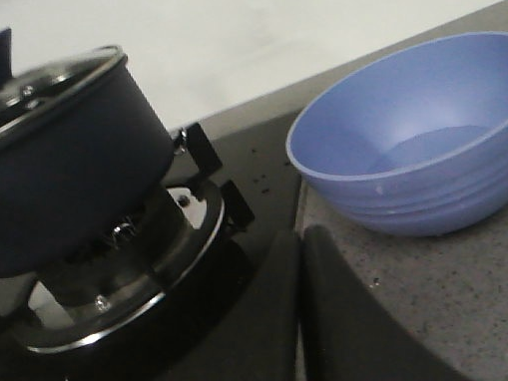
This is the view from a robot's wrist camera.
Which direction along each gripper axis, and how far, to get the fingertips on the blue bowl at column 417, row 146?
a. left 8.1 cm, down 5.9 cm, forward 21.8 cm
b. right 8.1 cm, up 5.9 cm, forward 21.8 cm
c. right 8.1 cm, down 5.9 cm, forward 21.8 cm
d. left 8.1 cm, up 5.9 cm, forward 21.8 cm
c
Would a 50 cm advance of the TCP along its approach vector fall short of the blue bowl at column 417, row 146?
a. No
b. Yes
a
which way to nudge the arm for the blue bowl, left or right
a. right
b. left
a
